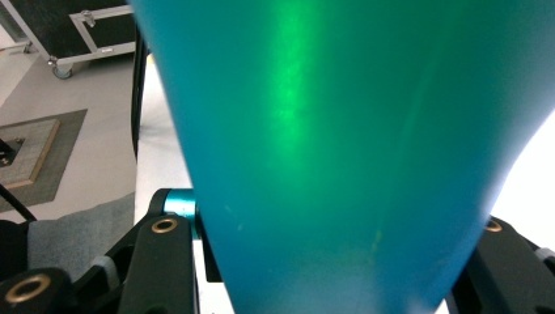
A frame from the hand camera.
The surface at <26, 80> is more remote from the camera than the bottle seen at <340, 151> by 209.4 cm.
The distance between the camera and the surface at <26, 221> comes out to 35.6 cm.
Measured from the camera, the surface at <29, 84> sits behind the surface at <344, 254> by 203.7 cm.
